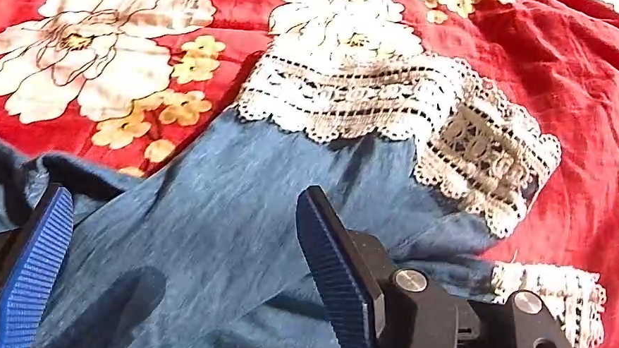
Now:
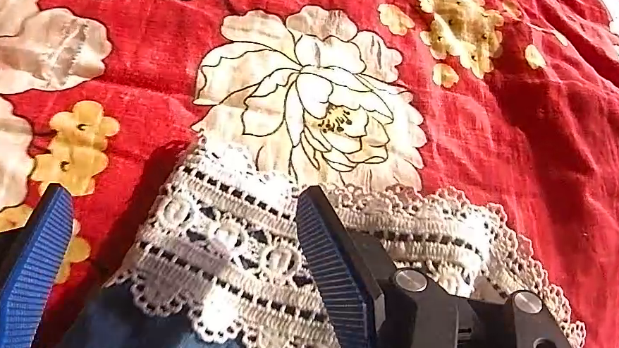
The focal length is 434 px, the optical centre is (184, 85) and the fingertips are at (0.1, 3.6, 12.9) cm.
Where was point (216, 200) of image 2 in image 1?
[285, 69]
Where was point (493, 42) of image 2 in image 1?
out of view
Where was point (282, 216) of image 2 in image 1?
[325, 75]
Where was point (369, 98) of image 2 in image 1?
[382, 29]
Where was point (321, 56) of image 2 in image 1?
[348, 9]
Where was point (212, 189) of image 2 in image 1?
[283, 63]
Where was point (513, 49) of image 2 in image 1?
out of view
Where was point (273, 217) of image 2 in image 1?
[319, 75]
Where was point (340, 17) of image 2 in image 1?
out of view
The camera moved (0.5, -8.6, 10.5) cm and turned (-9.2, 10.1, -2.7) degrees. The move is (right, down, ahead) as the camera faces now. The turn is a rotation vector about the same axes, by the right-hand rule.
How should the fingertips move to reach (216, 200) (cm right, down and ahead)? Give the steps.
Match in image 1: (285, 69)
Lens distortion: small
Corrected for the turn = (285, 69) rotated by (9.2, -10.1, 2.7) degrees = (210, 2)
Disparity in y = 2 − 200 = -198 px
Pixels from centre = 2 − 85 = -83 px
Depth = (focal length × move down − pixels from centre × move ahead) ÷ disparity = (434 × (-8.6) − (-83) × 10.5) ÷ (-198) = (-3732.4 − (-871.5)) ÷ (-198) = -2860.9 ÷ (-198) = 14.4 cm
Right of the camera = (x − centre x) × depth ÷ focal length = (216 − 184) × 14.4 ÷ 434 = 1.1 cm
Down from the camera = (y − centre y) × depth ÷ focal length = (200 − 85) × 14.4 ÷ 434 = 3.8 cm
From the fingertips = (right, down, depth) − fingertips = (1.1, 3.8, 14.4) − (0.1, 3.6, 12.9) = (1.0, 0.2, 1.5) cm
Would the fingertips close on that exact spot? maybe
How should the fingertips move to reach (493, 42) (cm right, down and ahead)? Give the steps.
Match in image 1: out of view, so can't triangulate
Depth by eye ≈ 20.4 cm
Right of the camera ≈ 17.9 cm
Down from the camera ≈ -2.5 cm
From the fingertips = (right, down, depth) − fingertips = (17.9, -2.5, 20.4) − (0.1, 3.6, 12.9) = (17.8, -6.1, 7.5) cm
Would the fingertips close on that exact spot? no
